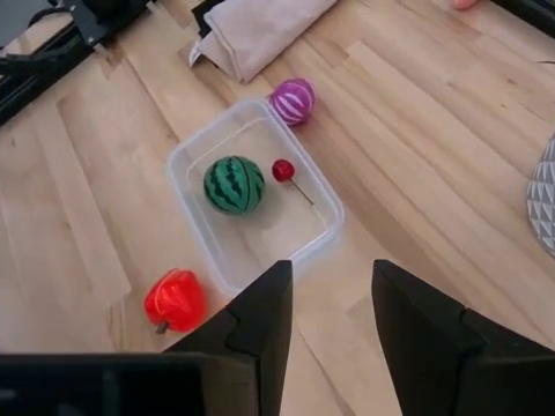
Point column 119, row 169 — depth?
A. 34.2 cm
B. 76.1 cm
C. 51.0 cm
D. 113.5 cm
C. 51.0 cm

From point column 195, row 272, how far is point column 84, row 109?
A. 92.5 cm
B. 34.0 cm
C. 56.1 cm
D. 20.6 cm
B. 34.0 cm

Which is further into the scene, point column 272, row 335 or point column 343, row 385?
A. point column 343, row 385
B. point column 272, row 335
A. point column 343, row 385

